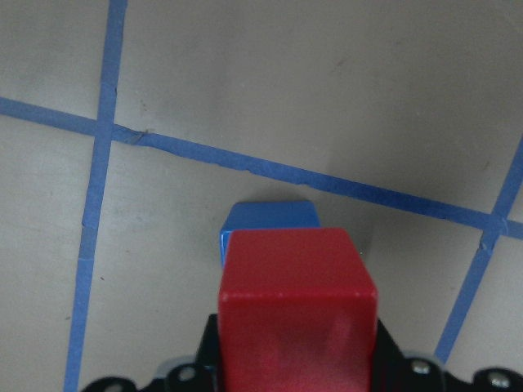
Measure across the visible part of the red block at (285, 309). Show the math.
Physical span ≈ 5.0 cm
Opposite edges: (218, 309), (376, 309)
Apparent span = 376 − 218 = 158 px
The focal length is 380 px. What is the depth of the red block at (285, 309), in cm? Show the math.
Depth = focal length × physical span / apparent span = 380 × 5.0 / 158 = 12.0 cm
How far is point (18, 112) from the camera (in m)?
0.222
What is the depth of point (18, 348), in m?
0.263
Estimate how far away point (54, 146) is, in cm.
22.6
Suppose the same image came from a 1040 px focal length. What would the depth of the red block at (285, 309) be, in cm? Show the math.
Depth = focal length × physical span / apparent span = 1040 × 5.0 / 158 = 32.9 cm
